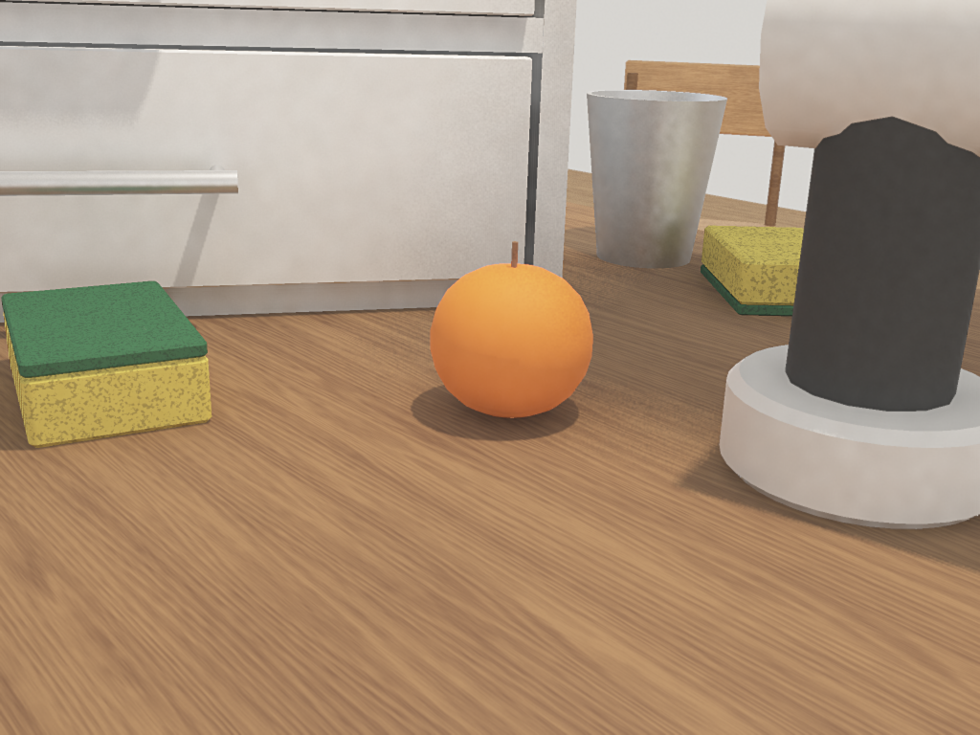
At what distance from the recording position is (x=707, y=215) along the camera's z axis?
5228 mm

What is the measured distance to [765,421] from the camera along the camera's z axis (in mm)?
347

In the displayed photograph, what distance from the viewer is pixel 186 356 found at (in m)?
0.391

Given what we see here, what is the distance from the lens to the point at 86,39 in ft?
1.601

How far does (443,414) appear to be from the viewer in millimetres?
420

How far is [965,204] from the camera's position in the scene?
32.0 centimetres

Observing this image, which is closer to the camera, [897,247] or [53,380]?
[897,247]

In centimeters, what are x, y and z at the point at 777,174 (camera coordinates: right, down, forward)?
(72.2, -48.4, 255.7)

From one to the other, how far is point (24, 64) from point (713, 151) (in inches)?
16.09

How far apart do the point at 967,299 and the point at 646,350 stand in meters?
0.191

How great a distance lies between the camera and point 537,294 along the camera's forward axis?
39.1 cm

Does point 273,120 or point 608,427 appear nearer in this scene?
point 608,427

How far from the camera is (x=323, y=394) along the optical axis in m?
0.438

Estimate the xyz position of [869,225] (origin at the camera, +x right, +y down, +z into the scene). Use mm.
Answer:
(121, -45, 326)

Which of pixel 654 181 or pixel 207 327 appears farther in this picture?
pixel 654 181

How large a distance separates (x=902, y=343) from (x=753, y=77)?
2350 mm

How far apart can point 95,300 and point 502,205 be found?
0.708 ft
